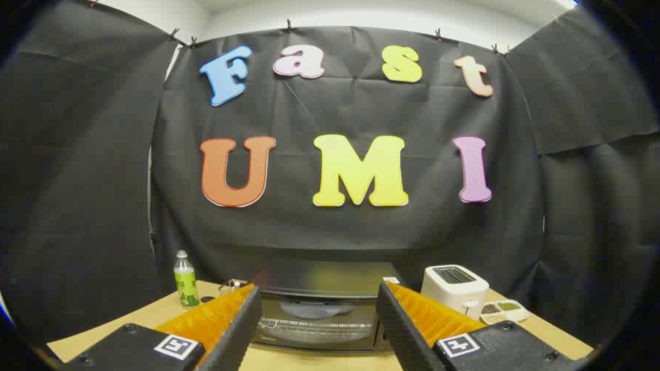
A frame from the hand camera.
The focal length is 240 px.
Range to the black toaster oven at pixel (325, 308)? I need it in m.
It's about 0.370 metres away.
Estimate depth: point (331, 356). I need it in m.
It's about 0.392 metres away.
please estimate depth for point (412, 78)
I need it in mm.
898 millimetres from the camera.
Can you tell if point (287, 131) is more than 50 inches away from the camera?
nope
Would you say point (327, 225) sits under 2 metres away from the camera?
yep
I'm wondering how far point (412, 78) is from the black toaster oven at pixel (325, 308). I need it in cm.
Roughly 102.9 centimetres.
